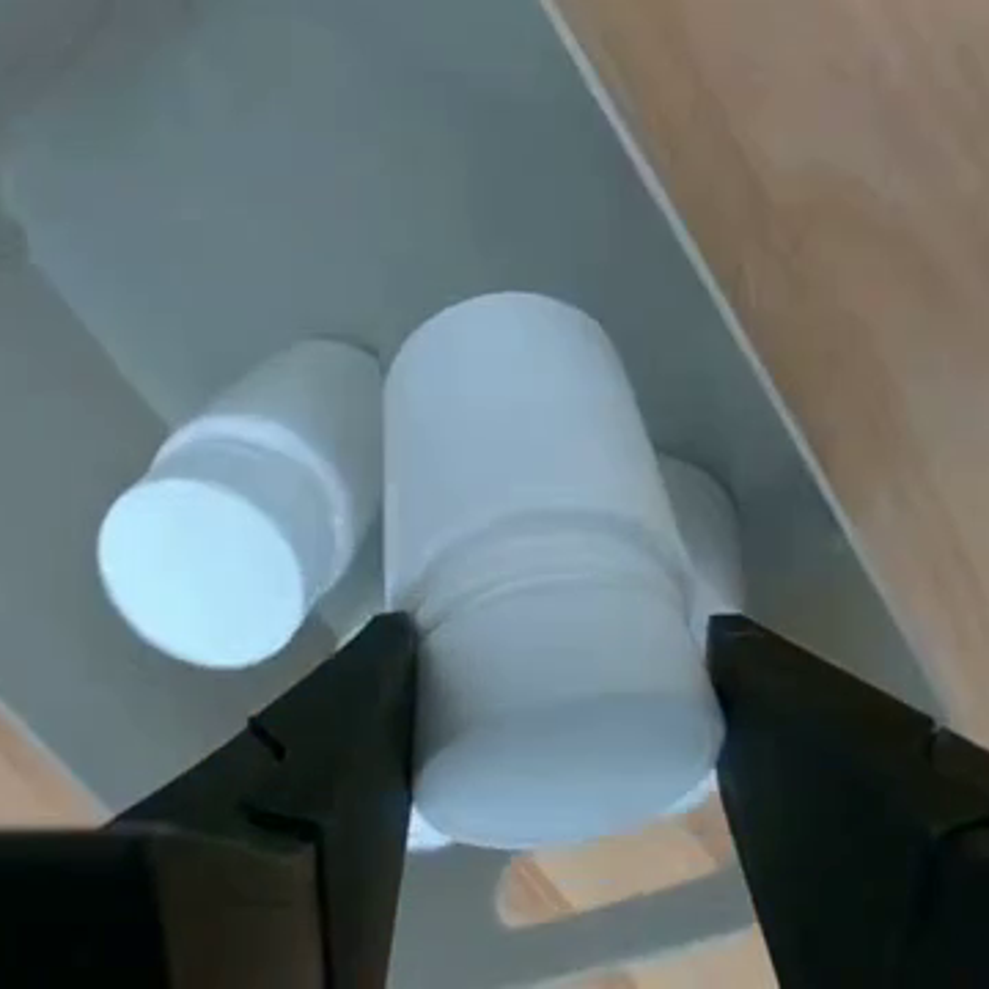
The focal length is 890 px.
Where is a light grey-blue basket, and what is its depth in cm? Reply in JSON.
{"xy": [1, 328], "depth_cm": 18.9}
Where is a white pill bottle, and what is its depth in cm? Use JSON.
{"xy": [517, 471], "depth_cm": 10.4}
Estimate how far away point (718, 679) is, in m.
0.095
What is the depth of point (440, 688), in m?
0.089
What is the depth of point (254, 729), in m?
0.074
